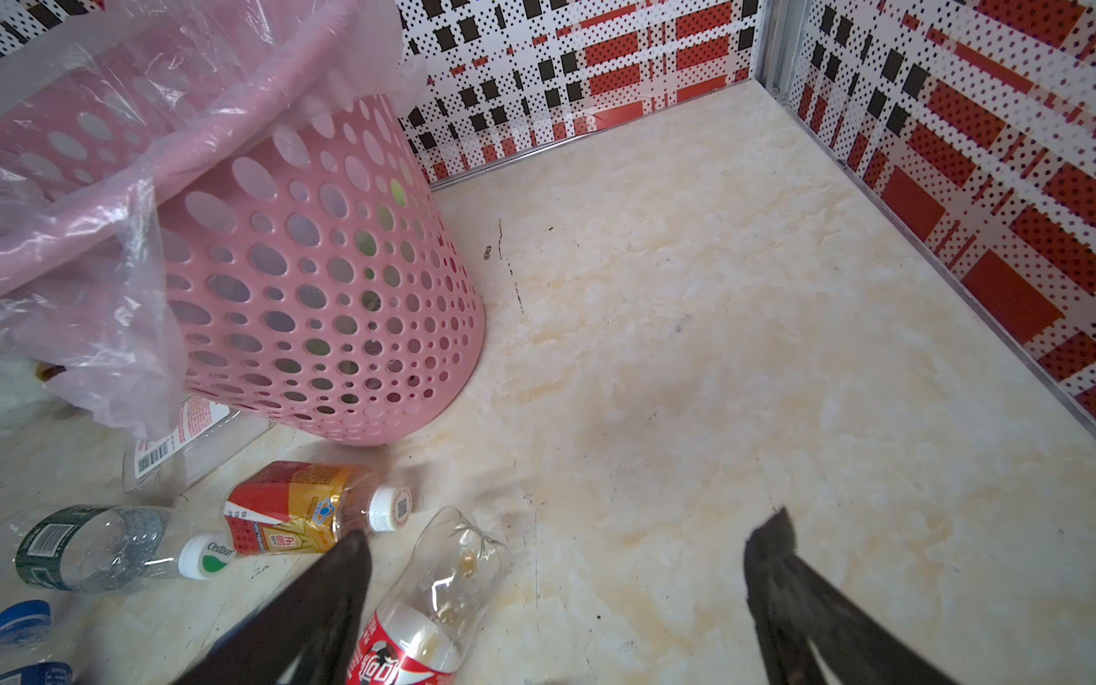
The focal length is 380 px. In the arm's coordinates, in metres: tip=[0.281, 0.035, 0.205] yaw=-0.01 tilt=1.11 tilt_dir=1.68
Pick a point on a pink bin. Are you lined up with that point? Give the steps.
Pink bin: pixel (325, 301)
Going straight down, the gripper lands at: (624, 609)
Gap right in the image: about -0.140 m
Gap up in the image: about 0.129 m
Image right, in the arm's axes = (cos(yaw), sin(yaw)) = (cos(-0.01), sin(-0.01)) = (1.000, -0.010)
Image up, in the arm's axes = (-sin(yaw), cos(yaw)) = (0.010, 1.000)
Move = gap right * image right + gap up * image up = -0.140 * (1.000, -0.010) + 0.129 * (0.010, 1.000) = (-0.139, 0.130) m
Goal = tip + move = (0.281, 0.035) + (-0.139, 0.130) = (0.142, 0.165) m
Distance to move = sqrt((-0.139)^2 + 0.130^2) = 0.190 m
Lined up (within 0.02 m)? 0.190 >= 0.02, so no
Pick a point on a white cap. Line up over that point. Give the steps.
White cap: pixel (390, 505)
Going straight down, the gripper lands at: (624, 609)
Gap right in the image: about -0.165 m
Gap up in the image: about 0.059 m
Image right, in the arm's axes = (cos(yaw), sin(yaw)) = (cos(-0.01), sin(-0.01)) = (1.000, -0.010)
Image up, in the arm's axes = (-sin(yaw), cos(yaw)) = (0.010, 1.000)
Move = gap right * image right + gap up * image up = -0.165 * (1.000, -0.010) + 0.059 * (0.010, 1.000) = (-0.164, 0.061) m
Goal = tip + move = (0.281, 0.035) + (-0.164, 0.061) = (0.117, 0.096) m
Distance to move = sqrt((-0.164)^2 + 0.061^2) = 0.175 m
Lined up before moving (within 0.02 m)? 0.175 >= 0.02, so no
